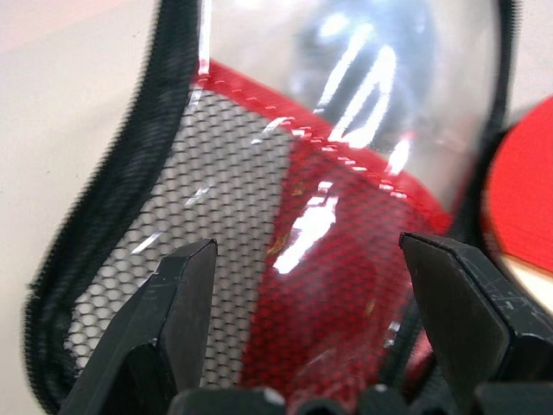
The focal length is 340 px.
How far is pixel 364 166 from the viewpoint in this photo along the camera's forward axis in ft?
0.460

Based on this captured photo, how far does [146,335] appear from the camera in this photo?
0.061 meters

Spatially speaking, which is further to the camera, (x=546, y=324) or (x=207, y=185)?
(x=207, y=185)

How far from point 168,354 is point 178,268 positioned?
2.0 cm

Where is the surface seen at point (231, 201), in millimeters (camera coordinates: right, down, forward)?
(-18, -3, 131)

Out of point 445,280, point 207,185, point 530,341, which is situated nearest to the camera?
point 530,341

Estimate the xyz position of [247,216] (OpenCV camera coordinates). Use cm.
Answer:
(-1.1, 0.3, 13.1)

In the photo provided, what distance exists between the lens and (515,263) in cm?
12.6

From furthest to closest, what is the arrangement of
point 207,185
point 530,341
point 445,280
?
point 207,185 > point 445,280 > point 530,341

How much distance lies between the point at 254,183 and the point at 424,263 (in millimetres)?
68

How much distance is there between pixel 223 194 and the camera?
0.131 m

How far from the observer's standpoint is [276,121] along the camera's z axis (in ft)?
0.454

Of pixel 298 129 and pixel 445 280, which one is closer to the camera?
pixel 445 280

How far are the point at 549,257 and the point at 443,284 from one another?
7.7cm

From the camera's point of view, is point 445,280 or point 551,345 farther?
point 445,280

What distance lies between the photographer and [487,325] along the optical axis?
0.065m

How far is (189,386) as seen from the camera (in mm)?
70

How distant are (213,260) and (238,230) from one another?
30 millimetres

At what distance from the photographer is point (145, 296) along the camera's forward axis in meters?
0.069

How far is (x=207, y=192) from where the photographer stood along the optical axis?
0.425ft

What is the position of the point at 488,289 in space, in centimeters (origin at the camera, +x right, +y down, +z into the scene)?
(4.2, 1.6, 6.7)

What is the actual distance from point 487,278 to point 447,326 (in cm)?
1.5
